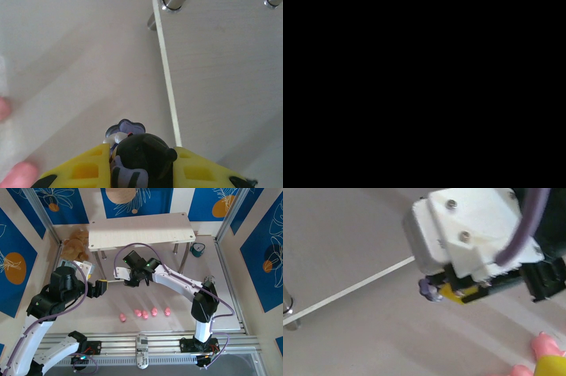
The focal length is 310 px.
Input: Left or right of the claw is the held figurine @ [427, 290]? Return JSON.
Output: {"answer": "right"}
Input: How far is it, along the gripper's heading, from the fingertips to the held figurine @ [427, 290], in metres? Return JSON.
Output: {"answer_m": 0.187}
